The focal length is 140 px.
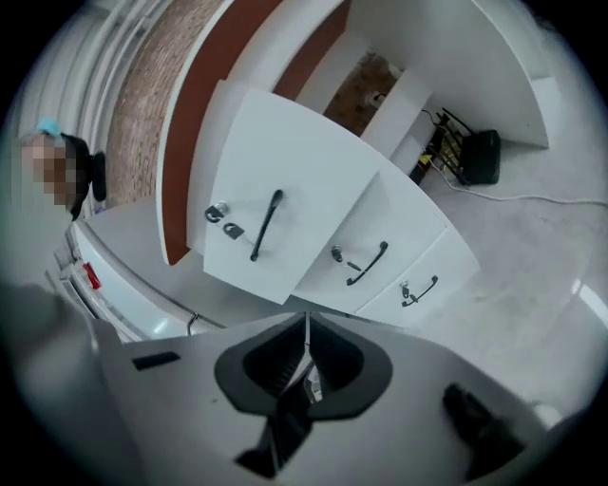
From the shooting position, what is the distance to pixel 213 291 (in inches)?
19.48

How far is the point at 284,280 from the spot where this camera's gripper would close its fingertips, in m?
0.144

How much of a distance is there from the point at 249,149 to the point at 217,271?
8.70 inches

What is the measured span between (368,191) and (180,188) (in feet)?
1.045

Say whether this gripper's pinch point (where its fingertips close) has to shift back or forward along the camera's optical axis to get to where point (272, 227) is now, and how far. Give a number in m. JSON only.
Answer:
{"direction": "forward", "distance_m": 0.088}

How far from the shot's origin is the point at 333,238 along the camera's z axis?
23.8 cm

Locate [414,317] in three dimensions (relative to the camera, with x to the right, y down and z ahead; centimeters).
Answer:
(36.0, 25.2, 37.5)

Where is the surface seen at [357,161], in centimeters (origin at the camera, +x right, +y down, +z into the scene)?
(5.9, -9.1, 14.7)

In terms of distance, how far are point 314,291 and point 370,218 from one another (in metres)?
0.195

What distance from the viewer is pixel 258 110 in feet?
0.401

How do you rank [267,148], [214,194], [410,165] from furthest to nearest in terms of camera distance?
1. [410,165]
2. [214,194]
3. [267,148]

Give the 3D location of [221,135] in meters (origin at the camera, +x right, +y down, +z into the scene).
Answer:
(-0.125, -0.159, 0.169)

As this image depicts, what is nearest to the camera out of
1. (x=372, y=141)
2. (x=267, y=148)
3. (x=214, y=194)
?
(x=267, y=148)

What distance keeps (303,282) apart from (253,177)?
223mm

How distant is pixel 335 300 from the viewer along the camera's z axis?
12.80 inches

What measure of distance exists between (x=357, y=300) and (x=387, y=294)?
0.074 m

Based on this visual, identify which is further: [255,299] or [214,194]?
[255,299]

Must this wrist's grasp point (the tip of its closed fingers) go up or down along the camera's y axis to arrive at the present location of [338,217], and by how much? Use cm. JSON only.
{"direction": "up", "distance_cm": 8.4}

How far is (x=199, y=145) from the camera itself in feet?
0.610

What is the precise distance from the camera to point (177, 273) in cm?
45.7

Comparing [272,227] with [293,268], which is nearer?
[272,227]

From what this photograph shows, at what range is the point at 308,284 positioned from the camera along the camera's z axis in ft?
0.984

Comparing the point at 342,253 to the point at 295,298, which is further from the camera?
the point at 295,298

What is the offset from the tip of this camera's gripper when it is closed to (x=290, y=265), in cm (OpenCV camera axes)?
(-1.7, -1.5, 12.1)

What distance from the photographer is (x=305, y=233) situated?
0.197m

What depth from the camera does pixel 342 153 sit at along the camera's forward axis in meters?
0.143

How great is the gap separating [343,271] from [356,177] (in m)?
0.182
